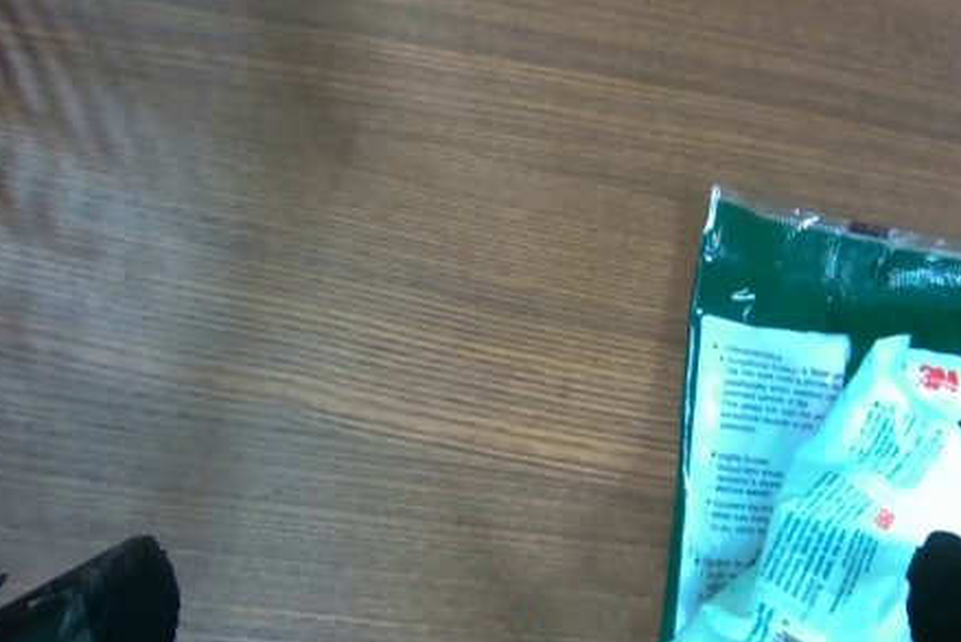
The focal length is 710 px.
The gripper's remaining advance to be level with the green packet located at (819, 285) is 16.0 centimeters.
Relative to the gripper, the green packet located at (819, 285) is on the right.
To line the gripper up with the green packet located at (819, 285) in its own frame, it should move 9.6 centimeters right and 2.6 centimeters down.
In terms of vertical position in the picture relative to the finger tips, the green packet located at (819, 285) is further up.
